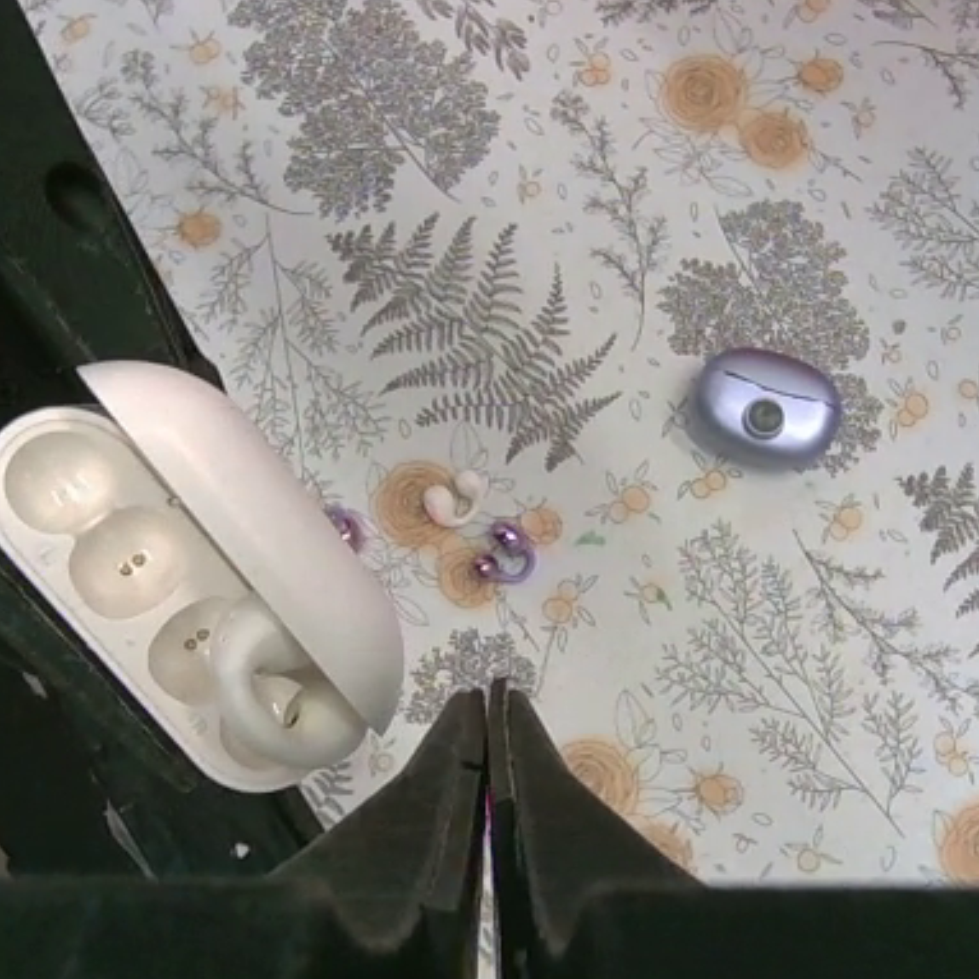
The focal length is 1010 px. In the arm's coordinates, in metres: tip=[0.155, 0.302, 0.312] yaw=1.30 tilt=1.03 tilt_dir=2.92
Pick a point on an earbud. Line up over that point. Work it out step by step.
Earbud: pixel (310, 729)
Where the gripper would land: (551, 730)
Offset right in the picture ≈ -0.024 m
Offset up in the picture ≈ -0.003 m
Picture right, in the arm's axes = (cos(yaw), sin(yaw)) = (cos(1.30), sin(1.30)) = (0.267, 0.964)
Picture up, in the arm's axes = (-sin(yaw), cos(yaw)) = (-0.964, 0.267)
Move = offset right × picture right + offset up × picture up = -0.024 × (0.267, 0.964) + (-0.003) × (-0.964, 0.267) = (-0.004, -0.024) m
New position = tip + move = (0.155, 0.302) + (-0.004, -0.024) = (0.151, 0.278) m
Distance to move = √((-0.004)² + (-0.024)²) = 0.024 m
Lined up to begin with (within 0.02 m)? 0.024 ≥ 0.02, so no
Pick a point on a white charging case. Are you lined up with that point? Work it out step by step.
White charging case: pixel (146, 512)
Where the gripper would land: (551, 730)
Offset right in the picture ≈ -0.049 m
Offset up in the picture ≈ 0.029 m
Picture right, in the arm's axes = (cos(yaw), sin(yaw)) = (cos(1.30), sin(1.30)) = (0.267, 0.964)
Picture up, in the arm's axes = (-sin(yaw), cos(yaw)) = (-0.964, 0.267)
Move = offset right × picture right + offset up × picture up = -0.049 × (0.267, 0.964) + 0.029 × (-0.964, 0.267) = (-0.041, -0.039) m
New position = tip + move = (0.155, 0.302) + (-0.041, -0.039) = (0.114, 0.263) m
Distance to move = √((-0.041)² + (-0.039)²) = 0.057 m
Lined up (within 0.02 m)? 0.057 ≥ 0.02, so no
